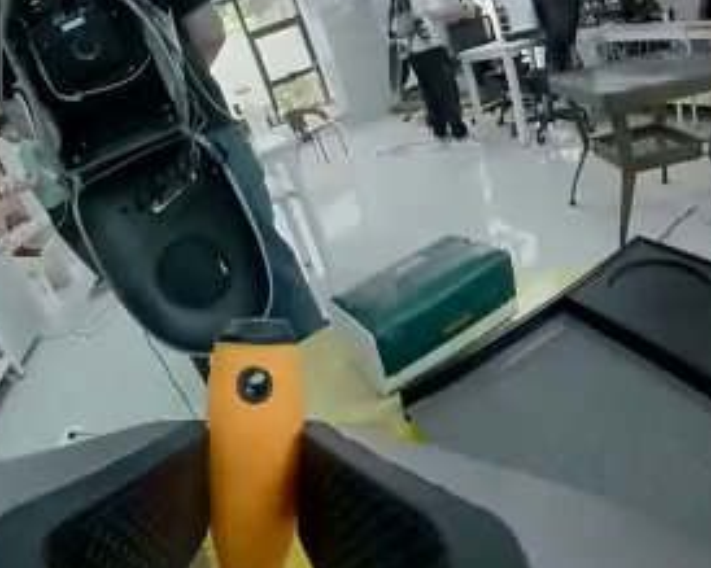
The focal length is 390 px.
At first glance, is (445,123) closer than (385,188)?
No

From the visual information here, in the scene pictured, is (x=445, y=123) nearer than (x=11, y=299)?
No

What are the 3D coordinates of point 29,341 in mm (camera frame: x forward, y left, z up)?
(2356, 2430, -513)

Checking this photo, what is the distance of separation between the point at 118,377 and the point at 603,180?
296.7 centimetres

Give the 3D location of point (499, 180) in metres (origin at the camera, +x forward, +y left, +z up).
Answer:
(2.625, -0.983, 0.672)

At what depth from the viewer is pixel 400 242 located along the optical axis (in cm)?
233.1

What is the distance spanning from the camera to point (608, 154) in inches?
63.55

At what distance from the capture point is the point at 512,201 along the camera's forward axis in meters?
2.349

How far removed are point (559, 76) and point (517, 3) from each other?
1.264 meters

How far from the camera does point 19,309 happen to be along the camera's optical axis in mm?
2347

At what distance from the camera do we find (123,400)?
67.25 inches

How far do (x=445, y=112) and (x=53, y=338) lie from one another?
3929mm

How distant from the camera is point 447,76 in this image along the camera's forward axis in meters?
3.385

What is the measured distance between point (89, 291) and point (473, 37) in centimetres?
459.4

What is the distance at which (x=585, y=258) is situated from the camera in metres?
1.713

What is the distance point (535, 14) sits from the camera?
7.772ft

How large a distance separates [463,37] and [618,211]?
271.1 cm

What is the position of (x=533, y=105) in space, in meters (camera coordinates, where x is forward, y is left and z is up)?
(3.419, -1.697, 1.580)

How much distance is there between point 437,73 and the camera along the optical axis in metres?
3.361

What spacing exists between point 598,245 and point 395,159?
2336 millimetres
